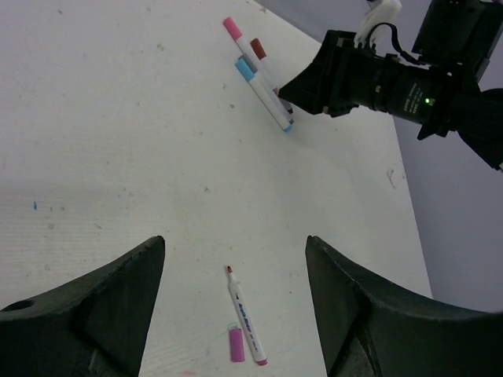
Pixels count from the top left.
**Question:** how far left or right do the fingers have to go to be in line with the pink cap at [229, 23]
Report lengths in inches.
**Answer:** 1.0 in left, roughly.

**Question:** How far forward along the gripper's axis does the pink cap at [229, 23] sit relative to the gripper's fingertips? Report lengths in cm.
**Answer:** Looks like 37.4 cm.

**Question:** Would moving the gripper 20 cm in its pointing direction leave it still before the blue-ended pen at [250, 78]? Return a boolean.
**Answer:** True

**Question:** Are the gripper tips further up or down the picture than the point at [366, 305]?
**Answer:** In the picture, the gripper tips appear further up.

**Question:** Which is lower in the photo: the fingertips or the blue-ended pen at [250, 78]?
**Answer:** In the photo, the fingertips appear lower than the blue-ended pen at [250, 78].

